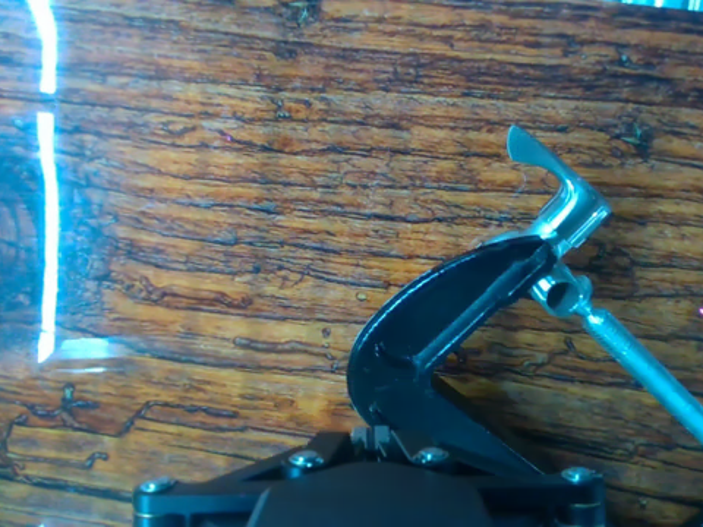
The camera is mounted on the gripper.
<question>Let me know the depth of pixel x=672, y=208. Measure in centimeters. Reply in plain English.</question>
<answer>It's roughly 39.8 centimeters from the lens.</answer>
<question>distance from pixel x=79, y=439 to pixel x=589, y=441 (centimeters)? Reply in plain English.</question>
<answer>Best guess: 33.6 centimeters.</answer>
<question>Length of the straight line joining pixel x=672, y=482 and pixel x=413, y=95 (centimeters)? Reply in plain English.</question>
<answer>Just about 30.1 centimeters.</answer>
